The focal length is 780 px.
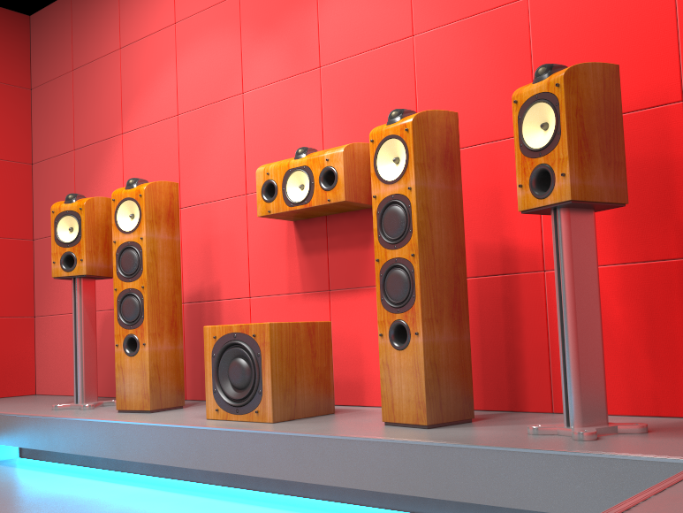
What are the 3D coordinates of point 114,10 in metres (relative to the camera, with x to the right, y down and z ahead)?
(-1.32, -1.43, 4.58)

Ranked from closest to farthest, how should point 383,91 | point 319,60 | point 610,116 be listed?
point 610,116 < point 383,91 < point 319,60

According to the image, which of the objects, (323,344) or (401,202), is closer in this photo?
(401,202)

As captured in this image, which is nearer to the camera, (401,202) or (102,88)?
(401,202)

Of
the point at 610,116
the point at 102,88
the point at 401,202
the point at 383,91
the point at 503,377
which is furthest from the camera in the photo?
the point at 102,88

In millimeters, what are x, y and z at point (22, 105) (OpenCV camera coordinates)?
(-2083, -983, 5089)

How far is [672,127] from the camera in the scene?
2.56 metres

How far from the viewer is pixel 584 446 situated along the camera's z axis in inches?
78.0

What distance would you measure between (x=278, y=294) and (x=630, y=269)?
1.61 m

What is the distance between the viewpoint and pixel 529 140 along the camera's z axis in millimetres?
2292

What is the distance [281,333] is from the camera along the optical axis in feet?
9.34

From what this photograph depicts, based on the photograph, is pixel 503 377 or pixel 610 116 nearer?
pixel 610 116

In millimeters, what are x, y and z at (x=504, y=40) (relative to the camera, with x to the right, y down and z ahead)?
(602, -801, 2956)

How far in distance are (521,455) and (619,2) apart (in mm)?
1606

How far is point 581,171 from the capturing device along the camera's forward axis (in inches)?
85.7

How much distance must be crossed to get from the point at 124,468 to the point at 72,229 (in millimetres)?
1206

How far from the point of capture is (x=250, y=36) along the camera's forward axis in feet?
12.6

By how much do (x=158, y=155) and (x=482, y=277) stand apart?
6.87 ft

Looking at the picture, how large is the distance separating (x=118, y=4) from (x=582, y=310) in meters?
3.45

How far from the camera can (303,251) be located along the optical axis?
3541 millimetres

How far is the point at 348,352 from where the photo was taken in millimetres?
3346

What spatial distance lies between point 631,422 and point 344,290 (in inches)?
53.0

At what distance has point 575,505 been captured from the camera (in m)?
1.88
